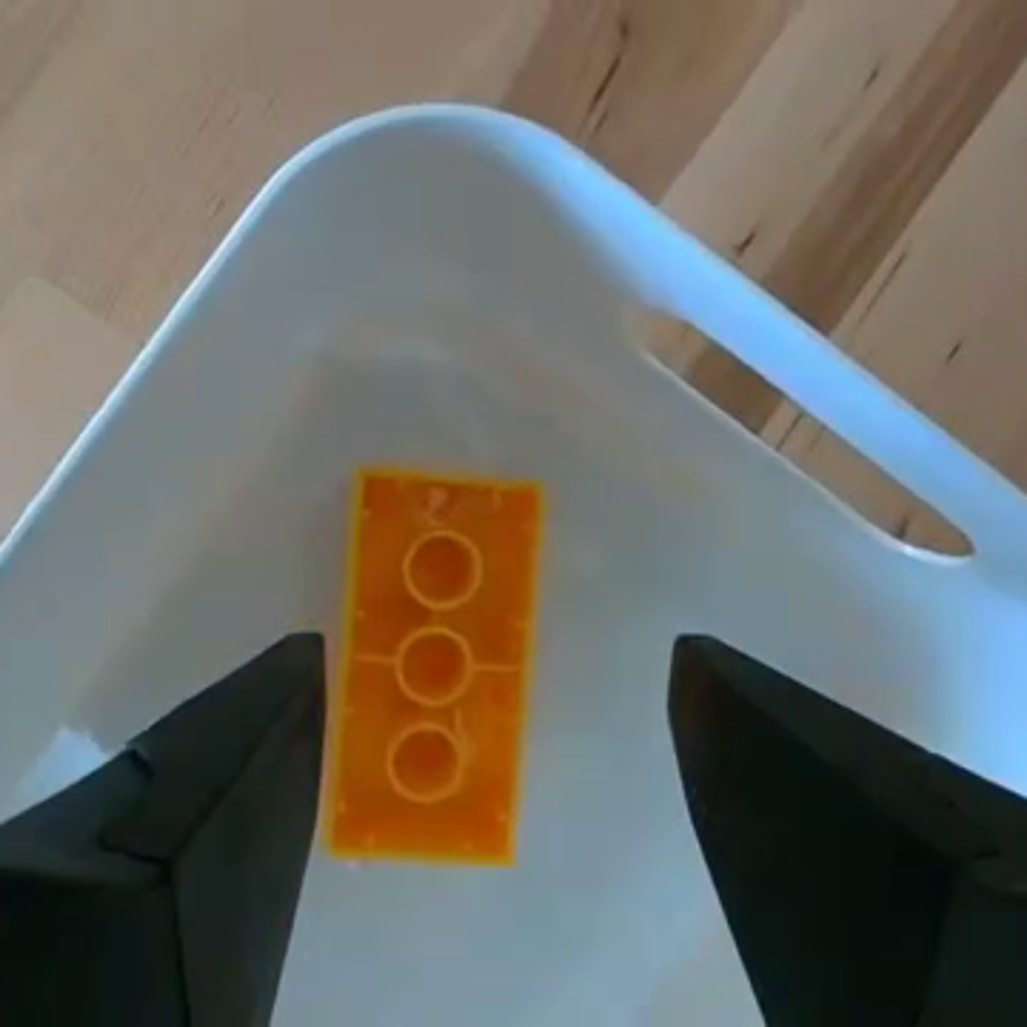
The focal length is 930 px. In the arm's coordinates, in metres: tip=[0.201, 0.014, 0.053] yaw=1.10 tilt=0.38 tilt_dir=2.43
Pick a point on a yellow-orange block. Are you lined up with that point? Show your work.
Yellow-orange block: at (435, 663)
Going straight down, the gripper lands at: (473, 648)
Offset right in the picture ≈ -0.007 m
Offset up in the picture ≈ -0.002 m
Picture right, in the arm's axes = (cos(yaw), sin(yaw)) = (cos(1.10), sin(1.10)) = (0.454, 0.891)
Picture up, in the arm's axes = (-sin(yaw), cos(yaw)) = (-0.891, 0.454)
Move = offset right * picture right + offset up * picture up = -0.007 * (0.454, 0.891) + (-0.002) * (-0.891, 0.454) = (-0.001, -0.007) m
Goal = tip + move = (0.201, 0.014) + (-0.001, -0.007) = (0.200, 0.007) m
Distance to move = sqrt((-0.001)^2 + (-0.007)^2) = 0.007 m
Lined up (within 0.02 m)? 0.007 < 0.02, so yes
